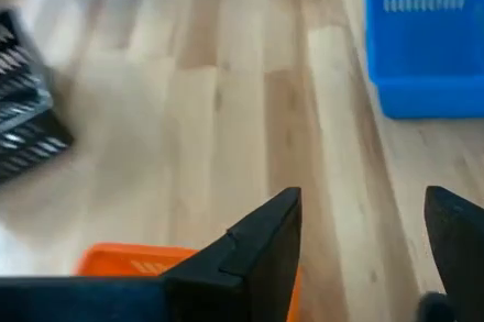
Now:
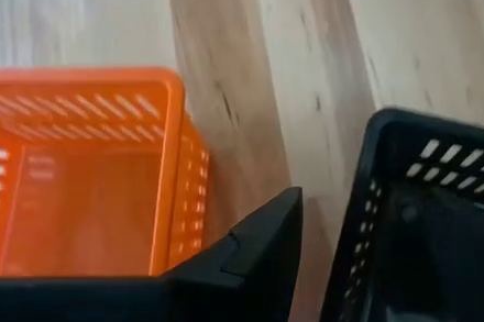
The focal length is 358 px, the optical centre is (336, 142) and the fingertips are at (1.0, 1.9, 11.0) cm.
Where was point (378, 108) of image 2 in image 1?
[419, 285]
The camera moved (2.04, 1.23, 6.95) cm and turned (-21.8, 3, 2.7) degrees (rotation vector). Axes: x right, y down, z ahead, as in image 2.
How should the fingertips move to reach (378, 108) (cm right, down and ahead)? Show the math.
Match in image 1: (419, 285)
Lens distortion: small, but there's too little parallax to triangulate reliably
Depth by eye ~ 15.8 cm
Right of the camera = (x - centre x) * depth / focal length = (378 - 336) * 15.8 / 358 = 1.9 cm
Down from the camera = (y - centre y) * depth / focal length = (108 - 142) * 15.8 / 358 = -1.5 cm
Offset = (right, down, depth) - fingertips = (1.9, -1.5, 15.8) - (1.0, 1.9, 11.0) = (0.9, -3.4, 4.8) cm
Between the fingers? no
